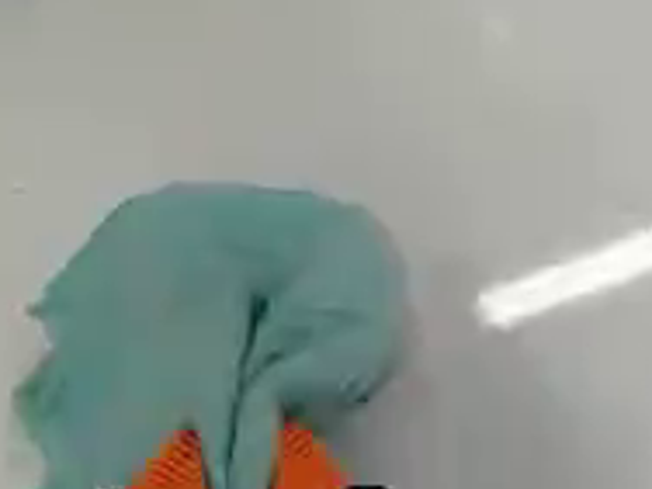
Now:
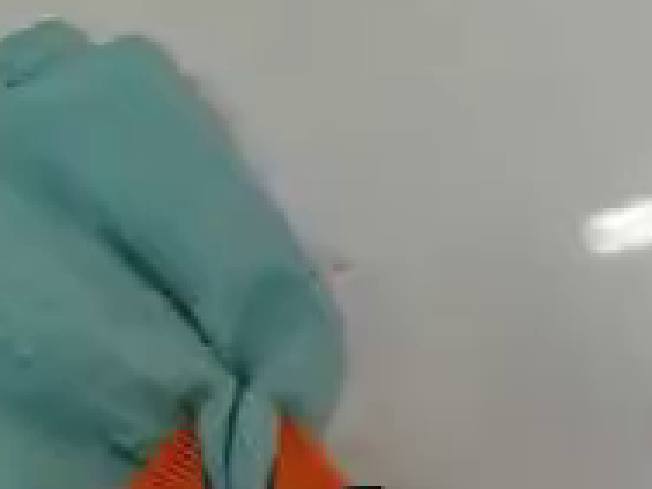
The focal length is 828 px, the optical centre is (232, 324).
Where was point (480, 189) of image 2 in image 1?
[99, 140]
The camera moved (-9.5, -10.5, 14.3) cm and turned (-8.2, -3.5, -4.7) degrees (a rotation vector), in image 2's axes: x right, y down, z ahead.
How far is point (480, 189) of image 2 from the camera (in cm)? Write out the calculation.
Same point in image 1: (99, 140)
Lens distortion: small
Corrected for the turn = (99, 140) rotated by (8.2, 3.5, 4.7) degrees = (167, 4)
Parallax in x = 167 − 480 = -313 px
Pixels from centre = 167 − 232 = -65 px
Depth = (focal length × move right − pixels from centre × move ahead) ÷ parallax = (828 × (-9.5) − (-65) × 14.3) ÷ (-313) = (-7866 − (-929.5)) ÷ (-313) = -6936.5 ÷ (-313) = 22.2 cm
